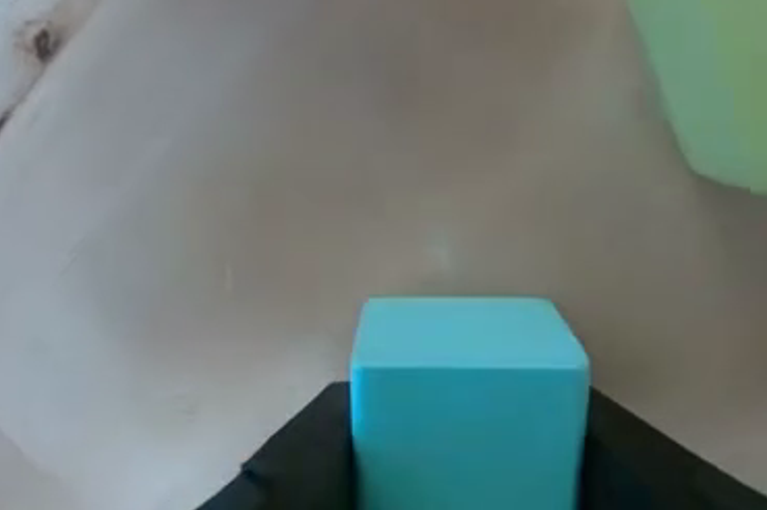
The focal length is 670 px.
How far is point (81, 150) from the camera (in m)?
0.117
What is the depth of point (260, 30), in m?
0.107
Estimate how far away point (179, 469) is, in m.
0.132
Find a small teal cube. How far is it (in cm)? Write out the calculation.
Position in the image: (471, 363)
Endpoints: (353, 438), (583, 438)
Size in the image = 583 - 353 = 230 px
True size ≈ 2.9 cm
Depth = focal length · true size / size in the image = 670 · 2.9 / 230 = 8.4 cm
